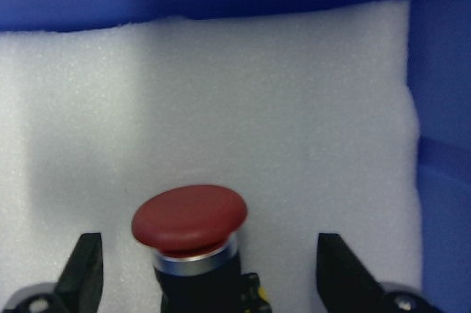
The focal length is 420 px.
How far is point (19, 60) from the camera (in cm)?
15.3
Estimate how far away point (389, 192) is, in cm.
16.1
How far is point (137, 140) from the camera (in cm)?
15.8
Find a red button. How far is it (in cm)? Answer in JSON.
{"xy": [189, 221], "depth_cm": 12.9}
